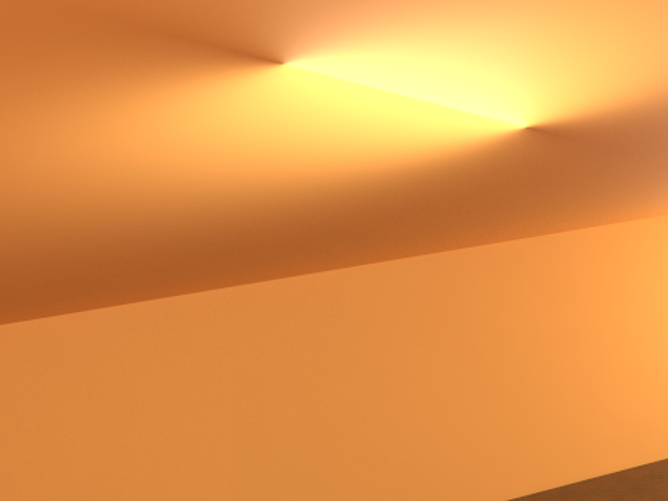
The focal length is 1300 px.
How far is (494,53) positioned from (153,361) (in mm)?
4689

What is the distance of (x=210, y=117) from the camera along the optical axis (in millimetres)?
3796

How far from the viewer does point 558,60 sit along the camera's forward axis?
3.96m

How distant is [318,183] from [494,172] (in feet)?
3.29

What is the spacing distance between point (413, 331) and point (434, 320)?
0.17m

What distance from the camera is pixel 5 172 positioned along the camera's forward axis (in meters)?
3.96

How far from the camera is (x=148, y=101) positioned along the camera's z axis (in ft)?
11.5

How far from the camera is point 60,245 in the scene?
5.42 m

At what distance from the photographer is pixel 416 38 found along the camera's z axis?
11.1 feet

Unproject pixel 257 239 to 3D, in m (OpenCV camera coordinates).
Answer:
(-0.37, -0.05, 6.40)

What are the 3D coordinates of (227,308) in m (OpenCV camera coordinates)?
(-0.66, 0.36, 8.18)

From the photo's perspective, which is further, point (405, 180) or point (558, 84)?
point (405, 180)

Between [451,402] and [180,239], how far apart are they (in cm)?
322

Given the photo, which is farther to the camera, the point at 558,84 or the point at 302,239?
the point at 302,239

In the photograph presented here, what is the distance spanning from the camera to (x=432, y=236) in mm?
7778

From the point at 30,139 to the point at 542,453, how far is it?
582 centimetres

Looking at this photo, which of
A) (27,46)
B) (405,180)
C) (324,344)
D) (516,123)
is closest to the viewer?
(27,46)

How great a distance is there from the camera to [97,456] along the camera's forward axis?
7.74 metres

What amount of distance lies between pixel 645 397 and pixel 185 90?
20.9 ft

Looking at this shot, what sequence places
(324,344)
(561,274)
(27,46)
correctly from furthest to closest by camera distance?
(561,274) → (324,344) → (27,46)

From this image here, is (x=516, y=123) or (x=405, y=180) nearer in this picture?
(x=516, y=123)

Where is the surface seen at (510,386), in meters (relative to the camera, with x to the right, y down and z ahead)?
(1.20, 0.92, 8.75)

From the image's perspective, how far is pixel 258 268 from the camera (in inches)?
298
